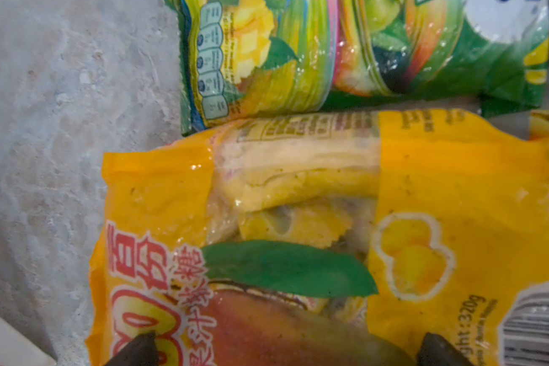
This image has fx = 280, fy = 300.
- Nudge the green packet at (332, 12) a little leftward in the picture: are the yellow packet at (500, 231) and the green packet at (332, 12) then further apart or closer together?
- Further apart.
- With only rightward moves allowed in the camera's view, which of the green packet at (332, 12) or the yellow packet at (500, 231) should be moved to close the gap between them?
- The green packet.
